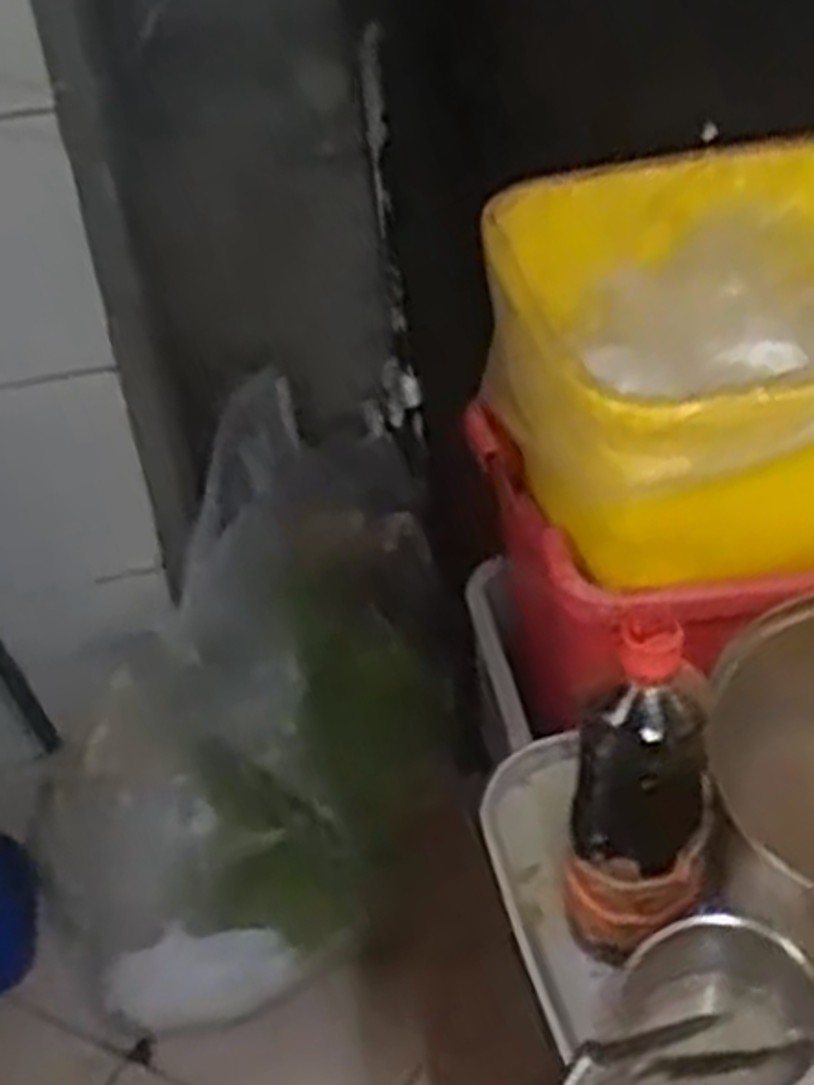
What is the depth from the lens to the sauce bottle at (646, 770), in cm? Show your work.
Edges: (655, 617), (615, 963)
Actual span parallel to the image plane: about 20.9 cm
Apparent span = sqrt((655 - 615)^2 + (963 - 617)^2) = 348 px
Focal length: about 1430 px
Distance = focal length * actual span / apparent span = 1430 * 20.9 / 348 = 85.9 cm
